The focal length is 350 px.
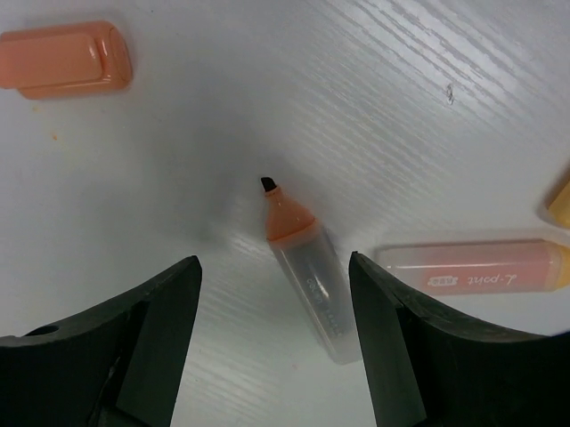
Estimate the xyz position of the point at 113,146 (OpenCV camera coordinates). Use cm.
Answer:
(-7.0, -2.8, 14.2)

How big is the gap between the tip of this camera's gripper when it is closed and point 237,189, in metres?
0.034

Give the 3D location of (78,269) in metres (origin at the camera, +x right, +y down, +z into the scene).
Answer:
(-0.099, 0.025, 0.166)

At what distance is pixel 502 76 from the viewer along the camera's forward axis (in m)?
0.130

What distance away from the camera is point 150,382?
0.094m

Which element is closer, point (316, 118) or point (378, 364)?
point (378, 364)

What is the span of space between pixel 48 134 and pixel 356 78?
0.124 m

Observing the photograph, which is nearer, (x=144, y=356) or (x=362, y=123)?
(x=144, y=356)

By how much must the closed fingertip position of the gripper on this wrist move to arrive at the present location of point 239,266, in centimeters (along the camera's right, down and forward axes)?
(-1.7, 0.4, 1.5)

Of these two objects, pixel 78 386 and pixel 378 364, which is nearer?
pixel 78 386

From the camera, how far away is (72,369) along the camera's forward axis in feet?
0.198

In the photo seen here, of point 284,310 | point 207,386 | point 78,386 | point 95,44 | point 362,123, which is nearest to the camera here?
point 78,386

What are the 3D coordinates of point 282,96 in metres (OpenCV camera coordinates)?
(-0.002, -0.046, 0.134)

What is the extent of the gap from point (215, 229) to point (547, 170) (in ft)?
0.467

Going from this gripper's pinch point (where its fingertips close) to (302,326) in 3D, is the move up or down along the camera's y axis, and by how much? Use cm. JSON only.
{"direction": "down", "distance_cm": 3.7}

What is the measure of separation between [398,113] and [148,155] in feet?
0.332

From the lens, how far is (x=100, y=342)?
0.228 ft

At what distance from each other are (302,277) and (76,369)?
10.5cm

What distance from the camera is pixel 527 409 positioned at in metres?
0.044

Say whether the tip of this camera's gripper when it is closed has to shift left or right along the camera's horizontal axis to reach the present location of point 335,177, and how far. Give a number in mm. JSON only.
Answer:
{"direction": "right", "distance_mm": 25}

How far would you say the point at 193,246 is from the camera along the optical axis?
160mm

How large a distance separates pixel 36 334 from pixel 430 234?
0.145 metres

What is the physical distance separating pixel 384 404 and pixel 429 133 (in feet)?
0.326

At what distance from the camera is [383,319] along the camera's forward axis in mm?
96

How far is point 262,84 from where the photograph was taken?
0.433ft

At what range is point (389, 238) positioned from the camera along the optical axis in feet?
0.518

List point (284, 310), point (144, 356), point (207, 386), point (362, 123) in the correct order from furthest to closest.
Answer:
point (207, 386), point (284, 310), point (362, 123), point (144, 356)
